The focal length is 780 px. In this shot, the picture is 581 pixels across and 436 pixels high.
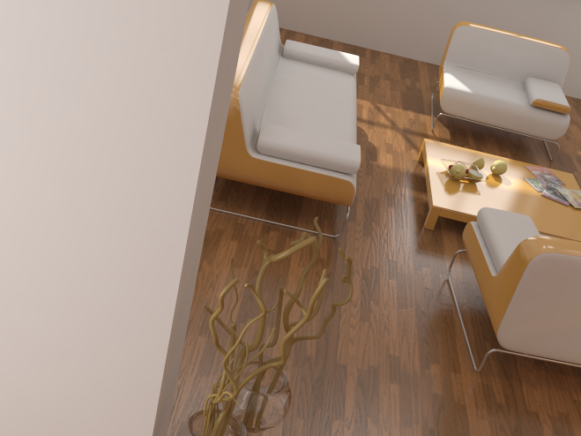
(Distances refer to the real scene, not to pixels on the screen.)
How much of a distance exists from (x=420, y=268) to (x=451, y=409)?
3.47 ft

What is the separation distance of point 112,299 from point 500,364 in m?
2.19

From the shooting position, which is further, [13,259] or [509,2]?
[509,2]

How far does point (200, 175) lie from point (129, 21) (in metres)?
0.34

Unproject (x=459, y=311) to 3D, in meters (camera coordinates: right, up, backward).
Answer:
(0.80, -0.44, -3.73)

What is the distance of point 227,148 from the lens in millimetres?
3908

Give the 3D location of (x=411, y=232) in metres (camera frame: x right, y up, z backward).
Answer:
(0.67, -0.08, -4.36)

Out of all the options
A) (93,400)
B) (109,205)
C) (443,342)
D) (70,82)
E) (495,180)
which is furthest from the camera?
(495,180)

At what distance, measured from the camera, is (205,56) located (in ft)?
4.85

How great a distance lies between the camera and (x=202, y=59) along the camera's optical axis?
148 cm

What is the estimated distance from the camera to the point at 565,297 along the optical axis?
3.12 metres

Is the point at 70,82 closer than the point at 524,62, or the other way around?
the point at 70,82

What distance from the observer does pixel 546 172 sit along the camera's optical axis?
17.0ft

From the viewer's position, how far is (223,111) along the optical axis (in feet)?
5.85

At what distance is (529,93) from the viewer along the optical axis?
581 centimetres

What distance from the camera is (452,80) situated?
19.1ft

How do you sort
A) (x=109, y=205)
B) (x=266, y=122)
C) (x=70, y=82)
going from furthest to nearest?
1. (x=266, y=122)
2. (x=109, y=205)
3. (x=70, y=82)

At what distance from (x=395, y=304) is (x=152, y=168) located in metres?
2.29

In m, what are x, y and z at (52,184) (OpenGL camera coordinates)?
(-0.50, 0.07, -1.64)

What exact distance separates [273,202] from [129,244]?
8.68ft

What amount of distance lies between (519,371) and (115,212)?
2.35 m

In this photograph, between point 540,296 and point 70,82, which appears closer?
point 70,82

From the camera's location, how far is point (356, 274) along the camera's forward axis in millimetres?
3839
